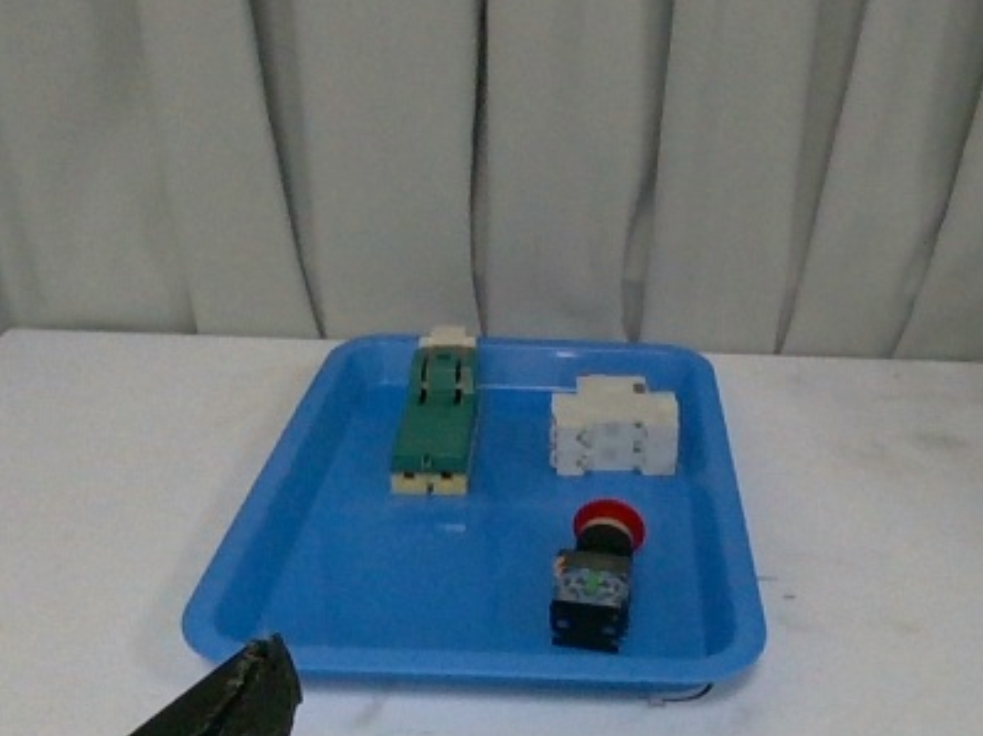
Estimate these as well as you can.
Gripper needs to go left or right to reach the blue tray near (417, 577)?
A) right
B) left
B)
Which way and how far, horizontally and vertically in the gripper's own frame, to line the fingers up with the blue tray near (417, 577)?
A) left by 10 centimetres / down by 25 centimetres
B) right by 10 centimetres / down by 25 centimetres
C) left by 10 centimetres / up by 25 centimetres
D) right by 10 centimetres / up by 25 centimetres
A)
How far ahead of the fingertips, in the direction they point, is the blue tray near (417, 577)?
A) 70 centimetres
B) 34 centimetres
B)
